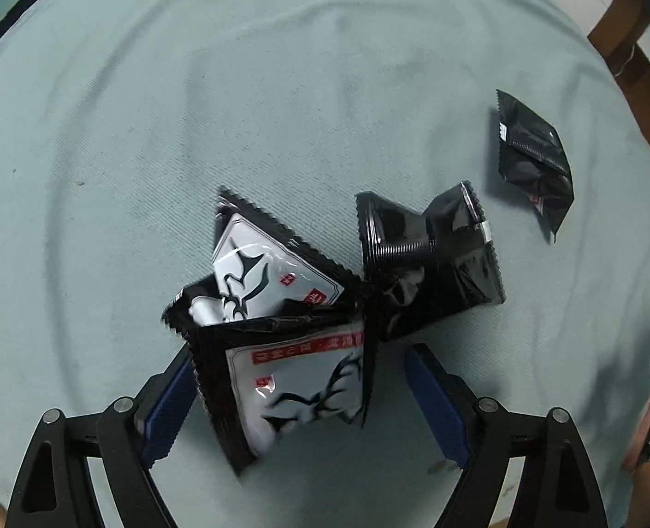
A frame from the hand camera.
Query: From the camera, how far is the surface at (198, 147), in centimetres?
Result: 10.4 centimetres
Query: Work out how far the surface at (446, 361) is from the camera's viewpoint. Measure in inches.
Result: 4.0 inches
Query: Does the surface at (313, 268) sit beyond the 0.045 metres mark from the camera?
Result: Yes
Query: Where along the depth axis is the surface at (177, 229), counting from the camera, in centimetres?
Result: 10.1 centimetres
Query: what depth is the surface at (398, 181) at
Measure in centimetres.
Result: 10.9 centimetres
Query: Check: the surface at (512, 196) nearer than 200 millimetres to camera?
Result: Yes
